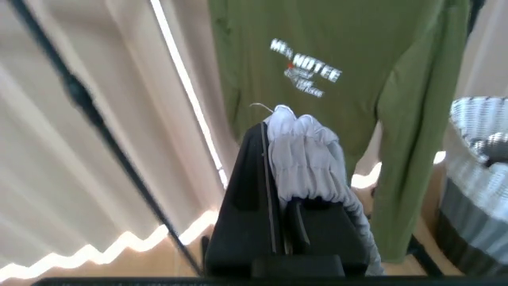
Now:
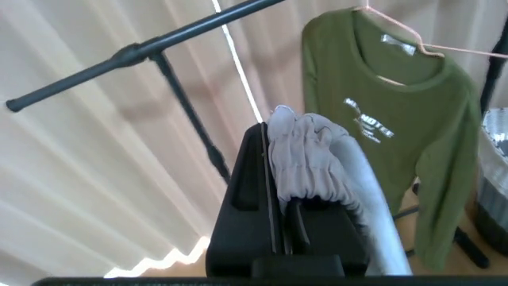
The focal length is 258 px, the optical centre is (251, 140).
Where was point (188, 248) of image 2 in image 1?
[104, 245]
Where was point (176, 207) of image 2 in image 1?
[78, 187]
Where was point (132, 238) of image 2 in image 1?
[23, 226]
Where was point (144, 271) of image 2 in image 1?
[47, 270]
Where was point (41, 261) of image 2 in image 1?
out of view
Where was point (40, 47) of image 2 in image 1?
out of view
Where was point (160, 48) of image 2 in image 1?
out of view
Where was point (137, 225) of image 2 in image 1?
[27, 207]
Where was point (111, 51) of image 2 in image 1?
out of view
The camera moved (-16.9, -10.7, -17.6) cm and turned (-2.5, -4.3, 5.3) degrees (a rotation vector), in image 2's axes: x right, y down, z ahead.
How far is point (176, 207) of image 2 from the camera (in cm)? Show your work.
Match in image 1: (78, 187)
Lens distortion: small
Corrected for the turn = (78, 187) rotated by (2.5, 4.3, -5.3) degrees = (110, 188)
Disparity in x = 110 - 176 = -66 px
Pixels from centre = 110 - 251 = -141 px
Depth = (focal length · move right - pixels from centre · move ahead) / disparity = (258 · (-16.9) - (-141) · (-17.6)) / (-66) = (-4360.2 - 2481.6) / (-66) = -6841.8 / (-66) = 103.7 cm
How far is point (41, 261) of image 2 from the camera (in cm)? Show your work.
Match in image 1: out of view, so can't triangulate
Estimated depth ≈ 115.2 cm
